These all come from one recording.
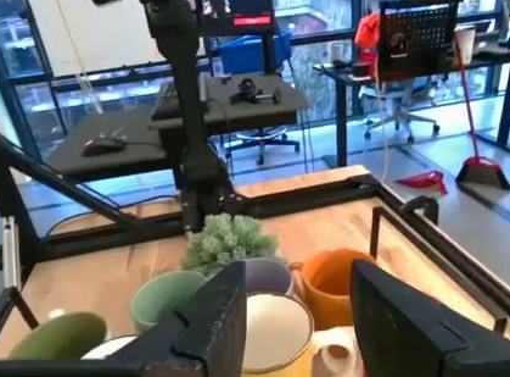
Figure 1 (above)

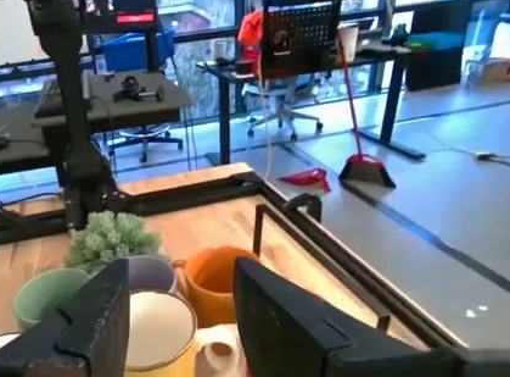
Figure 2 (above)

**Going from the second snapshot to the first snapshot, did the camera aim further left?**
yes

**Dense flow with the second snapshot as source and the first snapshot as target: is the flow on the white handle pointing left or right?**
right

